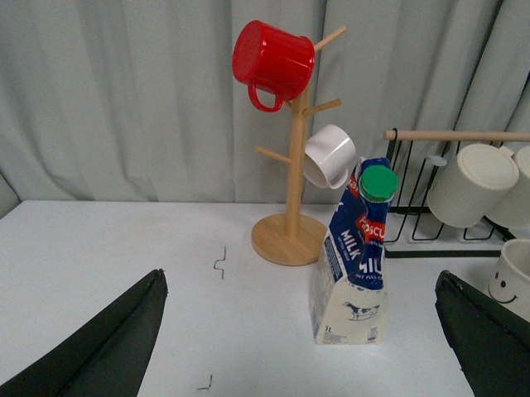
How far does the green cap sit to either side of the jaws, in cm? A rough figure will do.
9 to the right
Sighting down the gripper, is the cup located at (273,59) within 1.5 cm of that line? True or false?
false
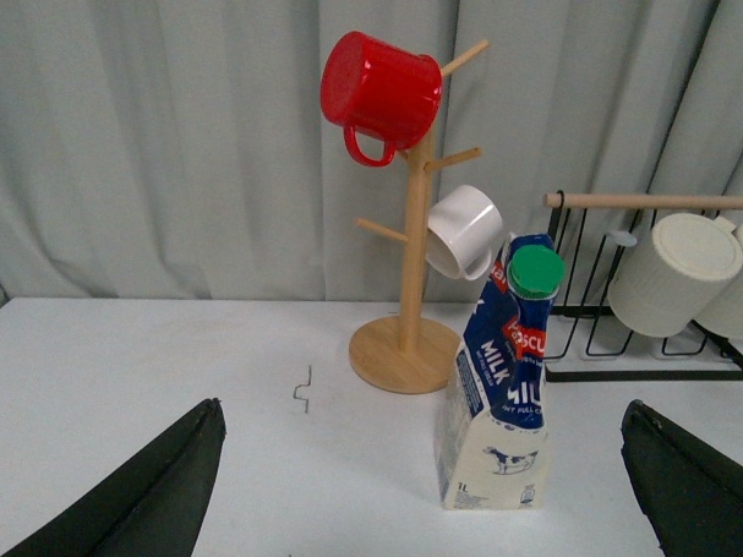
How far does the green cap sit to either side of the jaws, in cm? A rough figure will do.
9 to the right
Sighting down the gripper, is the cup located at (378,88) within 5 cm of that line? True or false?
true
